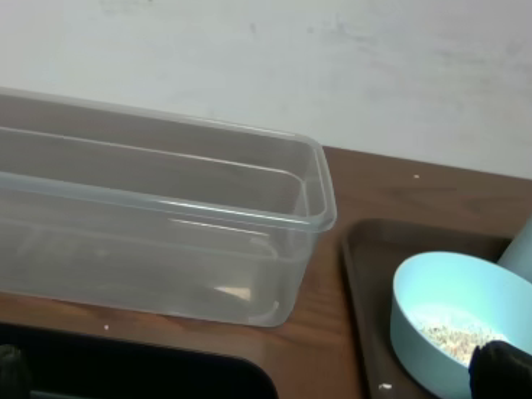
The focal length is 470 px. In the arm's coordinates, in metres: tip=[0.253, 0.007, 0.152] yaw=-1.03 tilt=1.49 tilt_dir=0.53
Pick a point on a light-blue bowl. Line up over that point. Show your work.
Light-blue bowl: pixel (456, 289)
Going straight down, the gripper lands: below the picture
Error right in the picture ≈ 0.179 m
Error up in the picture ≈ 0.204 m
Picture right, in the arm's axes = (cos(yaw), sin(yaw)) = (cos(-1.03), sin(-1.03)) = (0.515, -0.857)
Picture up, in the arm's axes = (-sin(yaw), cos(yaw)) = (0.857, 0.515)
Move = error right * picture right + error up * picture up = 0.179 * (0.515, -0.857) + 0.204 * (0.857, 0.515) = (0.267, -0.048) m
New position = tip + move = (0.253, 0.007) + (0.267, -0.048) = (0.520, -0.041) m
Length of the move = sqrt(0.267^2 + (-0.048)^2) = 0.271 m
Lined up before moving (within 0.02 m)? 0.271 >= 0.02, so no
